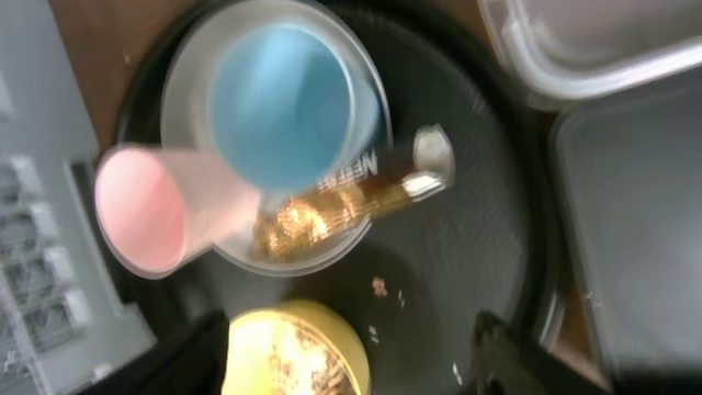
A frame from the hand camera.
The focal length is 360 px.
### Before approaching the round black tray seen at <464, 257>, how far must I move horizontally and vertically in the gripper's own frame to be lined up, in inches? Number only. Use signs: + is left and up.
-2.9, -2.4

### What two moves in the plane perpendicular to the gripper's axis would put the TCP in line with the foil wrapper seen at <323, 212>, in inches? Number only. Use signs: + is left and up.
+0.7, -1.3

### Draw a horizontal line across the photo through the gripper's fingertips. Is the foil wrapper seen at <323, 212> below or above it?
above

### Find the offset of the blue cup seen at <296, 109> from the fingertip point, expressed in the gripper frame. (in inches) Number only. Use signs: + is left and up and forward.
+1.0, +1.5, +3.9

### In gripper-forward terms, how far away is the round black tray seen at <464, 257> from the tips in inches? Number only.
4.8

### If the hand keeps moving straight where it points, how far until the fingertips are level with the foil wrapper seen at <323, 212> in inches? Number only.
5.1

